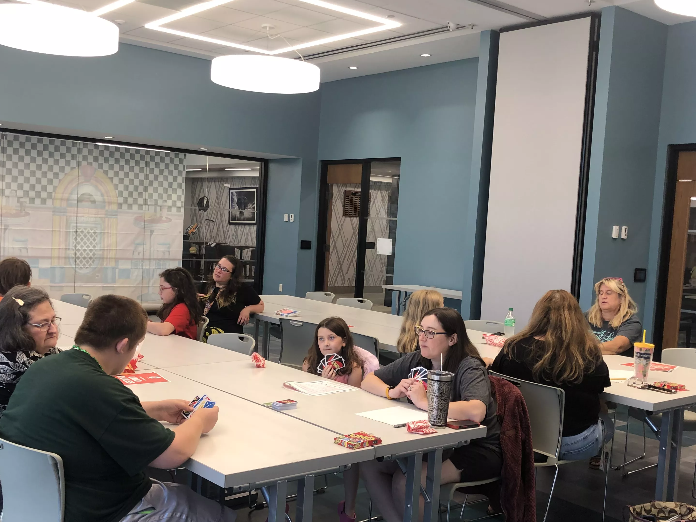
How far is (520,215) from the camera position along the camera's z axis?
7.07 m

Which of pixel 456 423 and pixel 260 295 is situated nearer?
pixel 456 423

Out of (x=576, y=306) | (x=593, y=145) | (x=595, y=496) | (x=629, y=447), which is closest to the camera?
(x=576, y=306)

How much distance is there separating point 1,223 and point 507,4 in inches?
226

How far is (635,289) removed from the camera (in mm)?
7053

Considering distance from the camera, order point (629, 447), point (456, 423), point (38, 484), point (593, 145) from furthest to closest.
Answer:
point (593, 145)
point (629, 447)
point (456, 423)
point (38, 484)

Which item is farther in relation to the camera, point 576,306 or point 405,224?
point 405,224

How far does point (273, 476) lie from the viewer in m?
2.11

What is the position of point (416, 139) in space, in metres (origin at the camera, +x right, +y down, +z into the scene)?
(0.81, -1.44, 8.84)

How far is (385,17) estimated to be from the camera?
702 centimetres

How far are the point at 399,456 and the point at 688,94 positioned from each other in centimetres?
566

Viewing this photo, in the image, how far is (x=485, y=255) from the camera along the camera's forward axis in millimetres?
7406

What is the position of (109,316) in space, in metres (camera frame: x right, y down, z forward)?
(-0.71, 0.17, 2.17)

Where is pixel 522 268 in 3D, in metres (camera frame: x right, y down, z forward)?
(1.66, 0.08, 7.04)

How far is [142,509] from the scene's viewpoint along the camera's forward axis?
2159 millimetres

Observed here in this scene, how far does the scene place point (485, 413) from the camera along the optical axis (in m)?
2.83

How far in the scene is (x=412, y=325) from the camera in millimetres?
3867

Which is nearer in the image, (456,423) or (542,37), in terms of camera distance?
(456,423)

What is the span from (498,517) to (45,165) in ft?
22.0

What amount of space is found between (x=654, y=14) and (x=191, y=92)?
16.5ft

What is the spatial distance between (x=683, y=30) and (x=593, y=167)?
157 cm

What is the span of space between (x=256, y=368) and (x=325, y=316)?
7.53ft

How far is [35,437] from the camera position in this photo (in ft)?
6.59
